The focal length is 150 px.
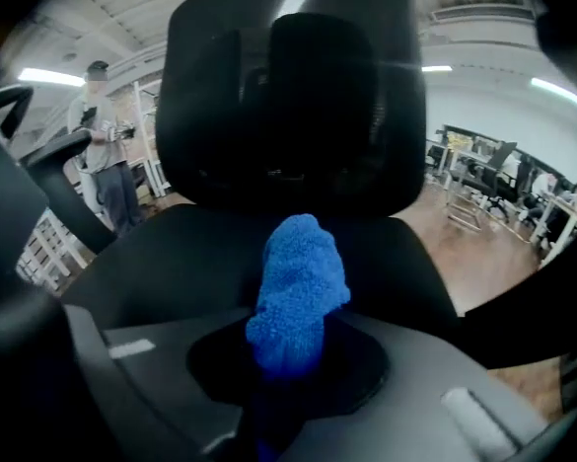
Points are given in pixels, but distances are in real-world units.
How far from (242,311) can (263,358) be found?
0.094ft

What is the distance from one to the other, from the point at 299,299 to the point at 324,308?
1.5cm

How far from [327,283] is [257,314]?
41 millimetres

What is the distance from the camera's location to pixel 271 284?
0.083 m

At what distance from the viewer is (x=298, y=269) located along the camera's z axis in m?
0.081

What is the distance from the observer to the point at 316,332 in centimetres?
7.0

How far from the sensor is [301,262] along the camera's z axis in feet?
0.273

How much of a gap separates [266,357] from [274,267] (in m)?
0.051

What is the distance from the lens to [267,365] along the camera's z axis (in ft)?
0.209

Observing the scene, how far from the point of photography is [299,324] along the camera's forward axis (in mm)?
68

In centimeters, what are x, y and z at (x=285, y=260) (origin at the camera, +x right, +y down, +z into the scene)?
(-0.2, 1.7, 8.7)

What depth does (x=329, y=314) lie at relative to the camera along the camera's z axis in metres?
0.073

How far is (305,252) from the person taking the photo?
8.7 cm

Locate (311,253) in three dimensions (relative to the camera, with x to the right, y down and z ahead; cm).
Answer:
(1.3, 1.3, 8.6)

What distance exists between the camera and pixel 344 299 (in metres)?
0.079

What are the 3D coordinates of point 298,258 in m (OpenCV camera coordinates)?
(0.006, 0.016, 0.085)
